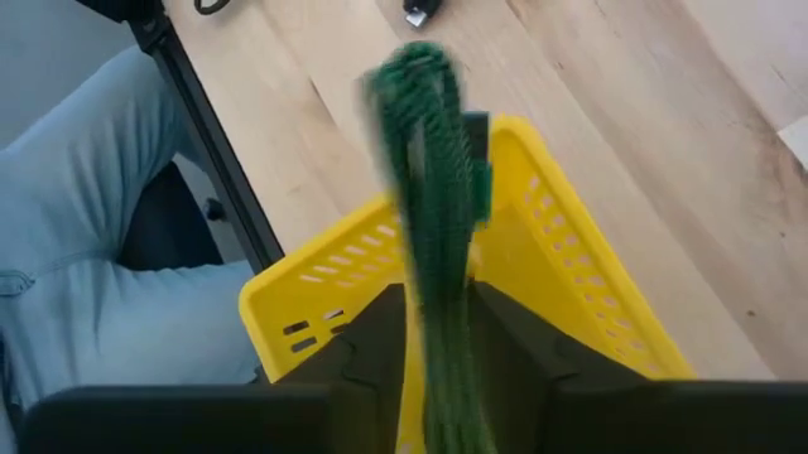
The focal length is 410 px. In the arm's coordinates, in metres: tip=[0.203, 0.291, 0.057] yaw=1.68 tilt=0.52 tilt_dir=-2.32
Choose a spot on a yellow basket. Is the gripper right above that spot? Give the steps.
Yellow basket: at (543, 256)
Going straight down, the gripper lands at: (440, 300)
Gap right in the image ≈ 0.024 m
Gap up in the image ≈ 0.009 m
Image right, in the arm's axes = (cos(yaw), sin(yaw)) = (cos(1.68), sin(1.68)) = (-0.109, 0.994)
Image up, in the arm's axes = (-sin(yaw), cos(yaw)) = (-0.994, -0.109)
Move = gap right · image right + gap up · image up = 0.024 · (-0.109, 0.994) + 0.009 · (-0.994, -0.109) = (-0.012, 0.023) m
Goal = tip + move = (0.203, 0.291) + (-0.012, 0.023) = (0.191, 0.314) m
Distance to move = √((-0.012)² + 0.023²) = 0.026 m
Lined up (within 0.02 m)? 0.026 ≥ 0.02, so no
